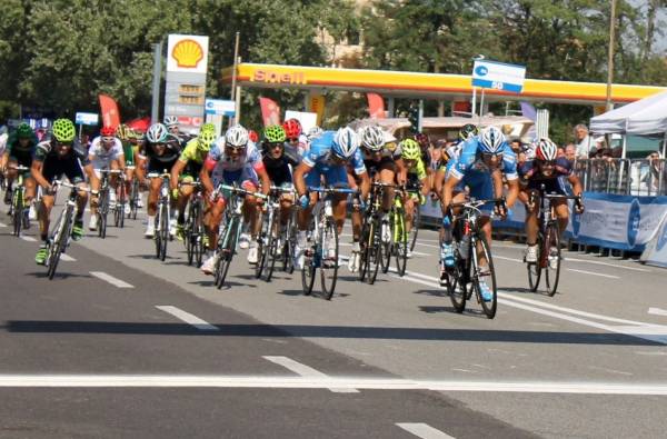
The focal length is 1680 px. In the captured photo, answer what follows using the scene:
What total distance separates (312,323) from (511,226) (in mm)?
19020

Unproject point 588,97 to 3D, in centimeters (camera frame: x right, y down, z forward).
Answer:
(1024, -491, 6731)

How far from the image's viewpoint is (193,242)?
19219 millimetres

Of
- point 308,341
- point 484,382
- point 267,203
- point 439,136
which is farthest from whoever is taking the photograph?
point 439,136

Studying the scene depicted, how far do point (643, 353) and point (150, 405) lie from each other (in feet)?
15.9

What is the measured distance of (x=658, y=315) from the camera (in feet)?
51.9

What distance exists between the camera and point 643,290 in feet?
63.4

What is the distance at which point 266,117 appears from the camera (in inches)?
2078

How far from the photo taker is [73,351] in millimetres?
10328

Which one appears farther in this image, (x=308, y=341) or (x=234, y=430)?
(x=308, y=341)

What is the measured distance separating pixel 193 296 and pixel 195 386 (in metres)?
6.07

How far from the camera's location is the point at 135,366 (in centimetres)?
971

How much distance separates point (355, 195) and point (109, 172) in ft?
29.1

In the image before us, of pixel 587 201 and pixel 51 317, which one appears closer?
pixel 51 317

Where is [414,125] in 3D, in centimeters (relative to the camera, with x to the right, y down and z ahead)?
(258, -303, 5369)

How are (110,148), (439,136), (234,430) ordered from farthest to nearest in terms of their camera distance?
(439,136) > (110,148) > (234,430)

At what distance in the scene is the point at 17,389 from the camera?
337 inches

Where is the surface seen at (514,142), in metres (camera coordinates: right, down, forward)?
(3.16, -1.34, 29.30)

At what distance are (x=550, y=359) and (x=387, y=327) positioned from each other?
2035mm

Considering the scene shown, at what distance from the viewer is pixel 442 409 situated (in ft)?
28.1

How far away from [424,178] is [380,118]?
1143 inches

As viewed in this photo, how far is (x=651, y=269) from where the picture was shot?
79.2ft
